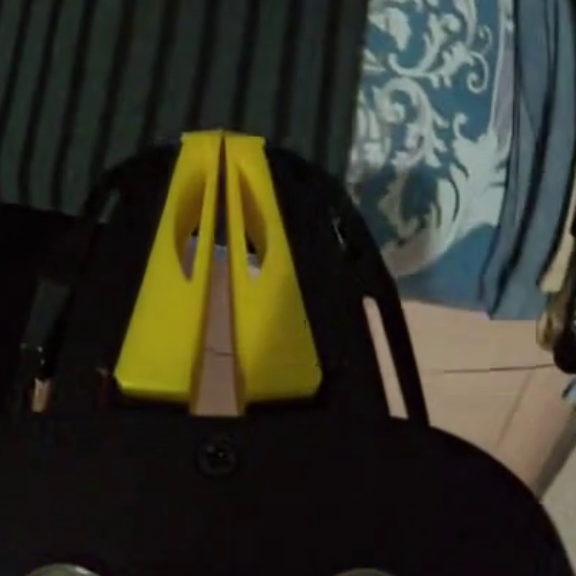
which is deeper the spot at pixel (502, 326) or the spot at pixel (420, 280) The spot at pixel (502, 326), by depth.
The spot at pixel (454, 33) is less than 10 centimeters from camera, true? Nope
Where along the depth axis is the spot at pixel (479, 102), counting from the camera? About 25.3 centimeters from the camera.
Estimate the camera's range to the spot at pixel (32, 184). Roughly 22.6 centimeters.
How far does the spot at pixel (529, 2) lie from the point of view of this shot? Close to 21.3 centimeters.
How far away from the viewer does the spot at pixel (489, 128) sit? 26.0 centimeters from the camera.
